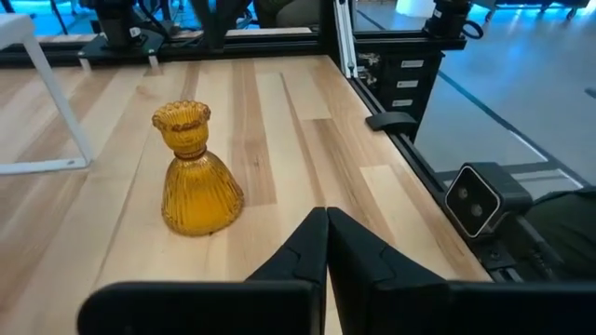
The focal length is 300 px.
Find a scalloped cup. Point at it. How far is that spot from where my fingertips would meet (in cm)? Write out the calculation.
Where the fingertips would meet: at (327, 223), depth ≈ 11.0 cm
Scalloped cup: at (192, 169), depth ≈ 24.1 cm
Forward = object depth - fingertip depth = 24.1 - 11.0 = 13.1 cm
Right of the fingertips ≈ -9.6 cm
Down from the fingertips ≈ -2.0 cm
Straight-line distance = sqrt(forward^2 + right^2 + down^2) = sqrt(13.1^2 + (-9.6)^2 + (-2.0)^2) = 16.4 cm
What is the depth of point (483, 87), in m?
2.841
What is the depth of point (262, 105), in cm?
45.1
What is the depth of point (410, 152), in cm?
36.9
